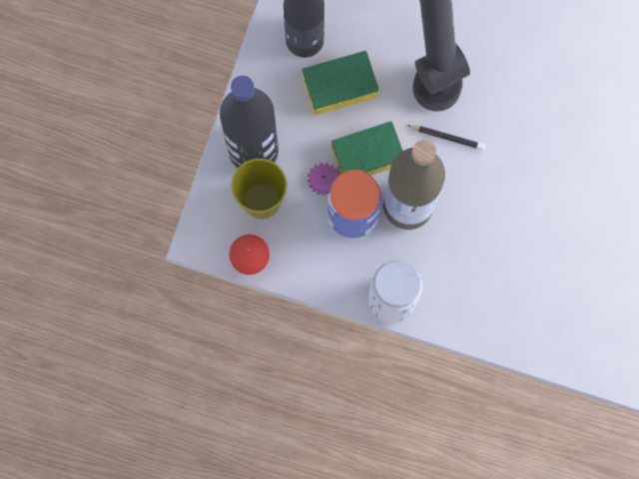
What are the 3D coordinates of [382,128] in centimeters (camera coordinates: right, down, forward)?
(9.5, -16.7, 194.3)

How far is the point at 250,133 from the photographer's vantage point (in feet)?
5.80

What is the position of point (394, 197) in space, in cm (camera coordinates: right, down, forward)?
(10.4, -5.9, 179.9)

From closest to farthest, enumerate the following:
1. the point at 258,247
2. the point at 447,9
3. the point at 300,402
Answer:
1. the point at 447,9
2. the point at 258,247
3. the point at 300,402

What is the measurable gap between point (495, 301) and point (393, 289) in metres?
0.21

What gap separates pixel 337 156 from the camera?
193.4cm

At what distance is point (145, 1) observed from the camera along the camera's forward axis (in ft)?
9.85

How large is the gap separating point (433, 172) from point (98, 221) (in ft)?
4.38

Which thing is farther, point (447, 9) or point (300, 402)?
point (300, 402)

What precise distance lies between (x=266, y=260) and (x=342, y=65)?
1.056 feet

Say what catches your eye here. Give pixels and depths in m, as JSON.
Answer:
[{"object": "pencil", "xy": [448, 137], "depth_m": 1.964}, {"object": "jar", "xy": [353, 204], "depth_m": 1.821}]

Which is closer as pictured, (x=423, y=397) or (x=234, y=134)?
(x=234, y=134)

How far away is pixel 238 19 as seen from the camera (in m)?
2.99

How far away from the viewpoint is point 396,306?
70.16 inches

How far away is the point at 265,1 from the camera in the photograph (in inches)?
79.48

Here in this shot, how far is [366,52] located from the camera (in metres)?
1.96

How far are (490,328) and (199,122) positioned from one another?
48.08 inches

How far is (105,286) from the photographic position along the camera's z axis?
2.87 m
